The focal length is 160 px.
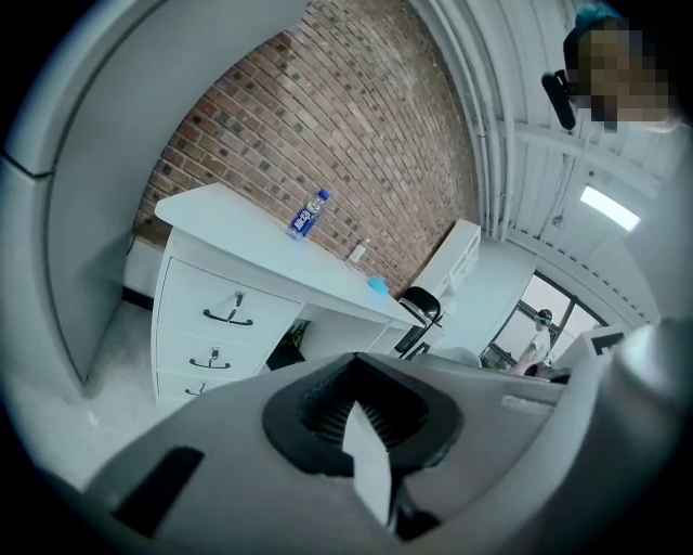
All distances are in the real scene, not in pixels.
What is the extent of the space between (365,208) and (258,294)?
0.86m

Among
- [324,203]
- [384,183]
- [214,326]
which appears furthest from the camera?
[384,183]

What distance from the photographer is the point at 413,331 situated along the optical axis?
1.40 meters

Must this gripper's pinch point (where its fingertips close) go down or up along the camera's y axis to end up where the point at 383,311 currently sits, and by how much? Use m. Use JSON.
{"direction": "down", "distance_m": 0.083}

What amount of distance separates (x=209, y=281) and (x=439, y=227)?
1.84 m

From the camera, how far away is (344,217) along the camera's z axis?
94.8 centimetres

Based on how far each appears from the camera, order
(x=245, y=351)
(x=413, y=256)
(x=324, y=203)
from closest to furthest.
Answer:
(x=245, y=351) < (x=324, y=203) < (x=413, y=256)

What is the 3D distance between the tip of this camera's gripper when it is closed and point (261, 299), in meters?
0.30

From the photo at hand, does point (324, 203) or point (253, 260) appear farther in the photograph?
point (324, 203)

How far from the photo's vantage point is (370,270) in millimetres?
1324

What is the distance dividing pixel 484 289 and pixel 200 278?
3.11 meters

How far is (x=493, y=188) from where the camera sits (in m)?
1.54

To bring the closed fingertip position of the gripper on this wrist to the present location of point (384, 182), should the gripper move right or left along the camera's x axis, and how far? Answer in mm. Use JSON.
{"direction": "right", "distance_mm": 195}

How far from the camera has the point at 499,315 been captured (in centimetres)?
196.5

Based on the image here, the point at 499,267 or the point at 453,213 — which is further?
the point at 499,267

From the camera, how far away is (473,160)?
54.52 inches

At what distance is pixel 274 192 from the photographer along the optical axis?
0.67 m

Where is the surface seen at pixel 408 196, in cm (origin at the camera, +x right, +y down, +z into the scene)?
(41.8, -57.7, 113.7)

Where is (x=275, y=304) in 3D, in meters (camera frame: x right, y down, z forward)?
(-0.180, 0.072, 0.354)

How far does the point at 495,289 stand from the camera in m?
2.11

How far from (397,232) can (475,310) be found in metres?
2.04

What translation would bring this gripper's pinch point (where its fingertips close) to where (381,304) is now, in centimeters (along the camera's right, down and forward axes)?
(11.0, 7.7, 55.8)

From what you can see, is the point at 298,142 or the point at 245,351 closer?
the point at 245,351

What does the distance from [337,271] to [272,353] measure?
2.327 ft

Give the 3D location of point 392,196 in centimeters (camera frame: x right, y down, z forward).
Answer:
(27.1, -52.9, 105.8)

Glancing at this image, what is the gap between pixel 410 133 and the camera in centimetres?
85.7

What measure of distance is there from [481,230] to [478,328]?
5.551ft
